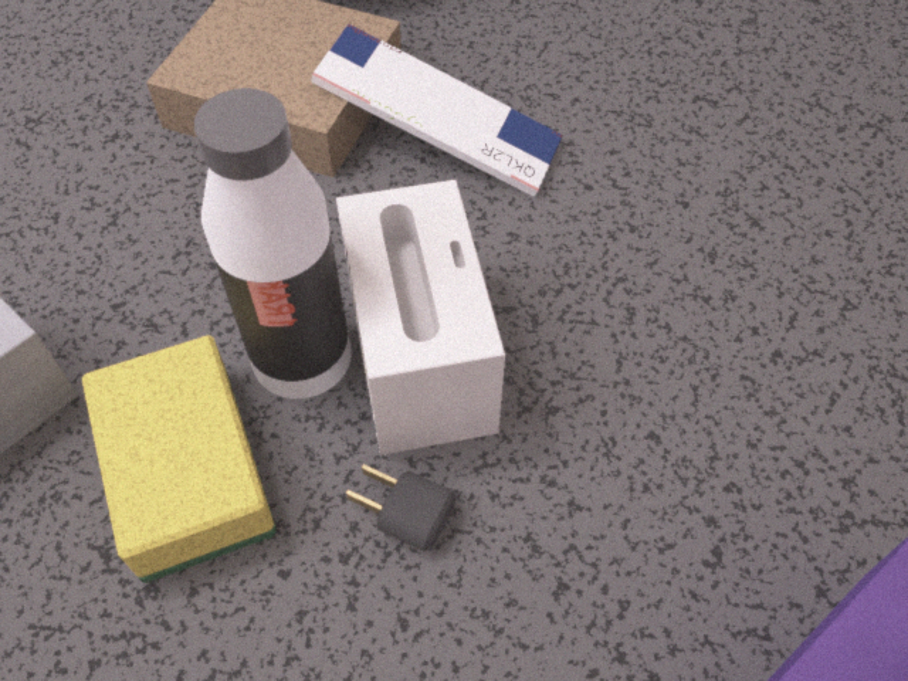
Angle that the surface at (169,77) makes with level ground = 0°
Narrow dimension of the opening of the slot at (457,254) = 0.5 centimetres
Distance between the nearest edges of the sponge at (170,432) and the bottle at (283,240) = 1.1 centimetres
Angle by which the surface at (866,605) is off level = 0°
